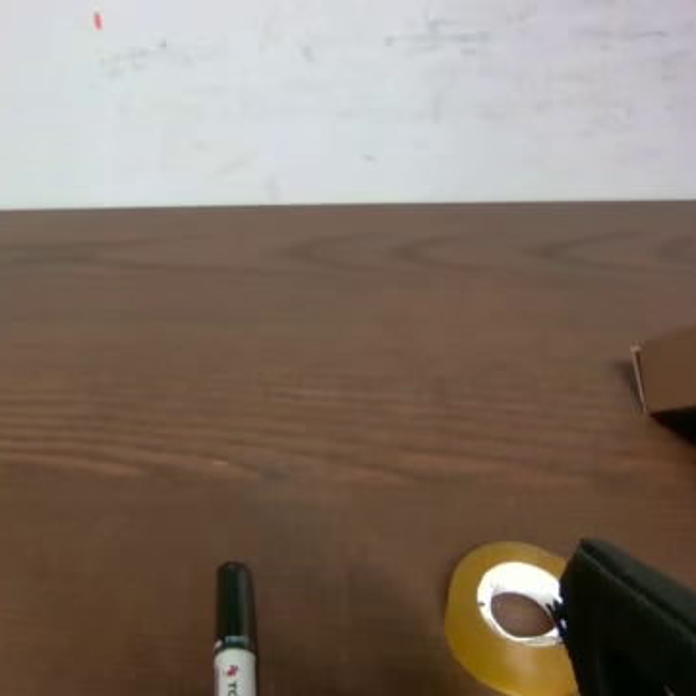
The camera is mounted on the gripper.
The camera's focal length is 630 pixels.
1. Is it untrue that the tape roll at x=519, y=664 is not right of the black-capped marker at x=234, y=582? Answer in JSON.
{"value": "yes"}
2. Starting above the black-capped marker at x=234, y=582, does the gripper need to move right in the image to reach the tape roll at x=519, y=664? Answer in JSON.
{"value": "yes"}
